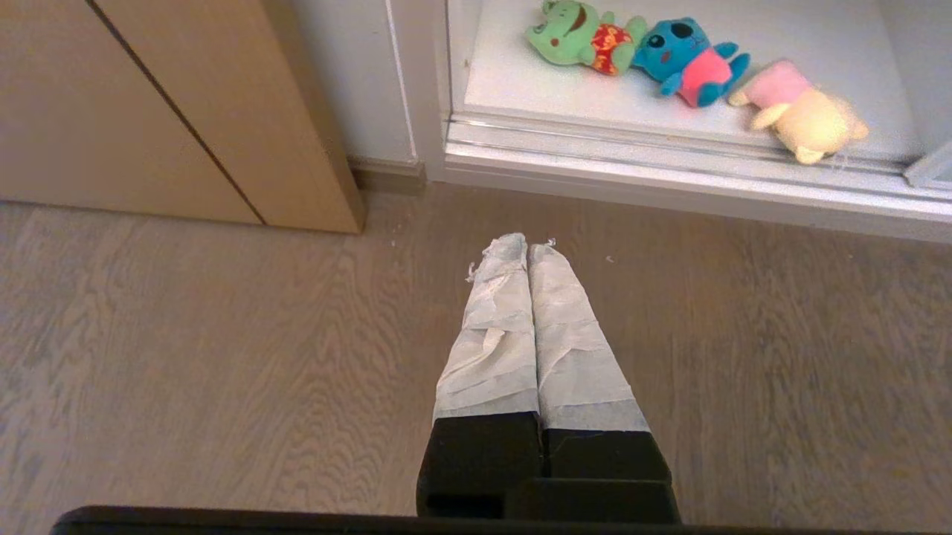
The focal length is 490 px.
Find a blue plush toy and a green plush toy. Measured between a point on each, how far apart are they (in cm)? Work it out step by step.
Blue plush toy: pixel (679, 58), depth ~ 80.7 cm
Green plush toy: pixel (576, 38), depth ~ 82.6 cm
Gap across the image ~ 17.5 cm
Depth gap = 82.6 - 80.7 = 1.9 cm
Distance = sqrt(gap across the image**2 + depth gap**2) = sqrt(17.5**2 + 1.9**2) = 17.6 cm
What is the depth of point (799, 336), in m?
0.78
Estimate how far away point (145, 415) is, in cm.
71.2
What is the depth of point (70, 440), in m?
0.70
